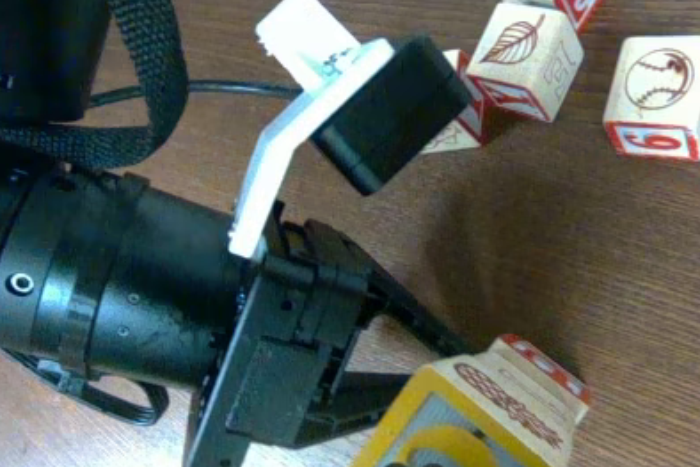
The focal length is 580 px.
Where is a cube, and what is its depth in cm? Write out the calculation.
Pixel: (668, 71)
Edges: (658, 156), (667, 37)
Apparent size = √((667 - 658)² + (156 - 37)²) = 119 px
Real size ≈ 3.9 cm
Distance = focal length × real size / apparent size = 580 × 3.9 / 119 = 19.0 cm
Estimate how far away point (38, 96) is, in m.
0.138
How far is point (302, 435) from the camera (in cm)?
18.7
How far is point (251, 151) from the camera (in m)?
0.327
